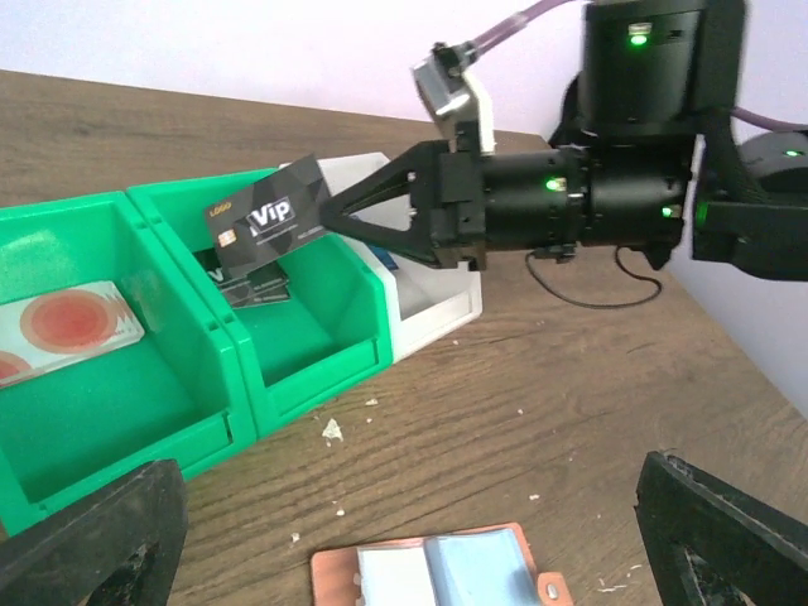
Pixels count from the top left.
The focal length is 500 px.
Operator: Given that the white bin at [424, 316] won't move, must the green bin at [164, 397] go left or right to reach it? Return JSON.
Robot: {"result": "right"}
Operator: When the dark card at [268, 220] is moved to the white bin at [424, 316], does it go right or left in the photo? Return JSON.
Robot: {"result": "right"}
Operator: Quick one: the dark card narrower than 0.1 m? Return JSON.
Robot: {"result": true}
